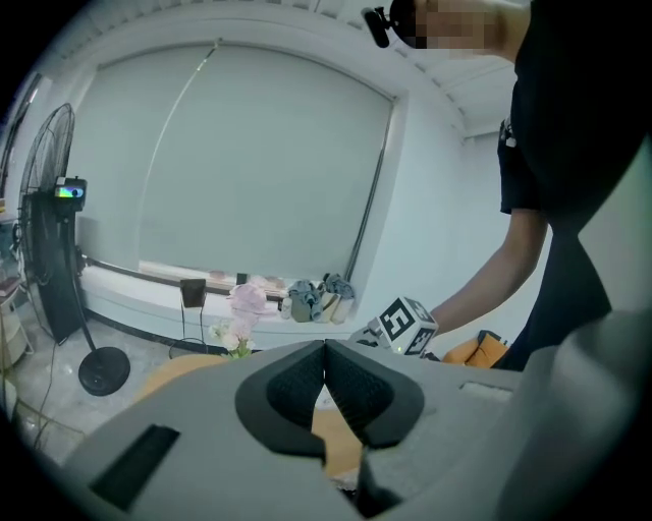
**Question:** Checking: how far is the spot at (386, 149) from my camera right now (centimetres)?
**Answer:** 119.1 cm

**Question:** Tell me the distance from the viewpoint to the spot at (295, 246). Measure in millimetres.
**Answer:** 1225 mm

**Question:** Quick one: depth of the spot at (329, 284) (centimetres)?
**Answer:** 130.8 cm

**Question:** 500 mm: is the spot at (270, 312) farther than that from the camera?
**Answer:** Yes

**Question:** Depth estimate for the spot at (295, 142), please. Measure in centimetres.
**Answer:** 99.7 cm

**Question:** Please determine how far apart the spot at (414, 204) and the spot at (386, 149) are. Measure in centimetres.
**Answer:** 58.3 cm

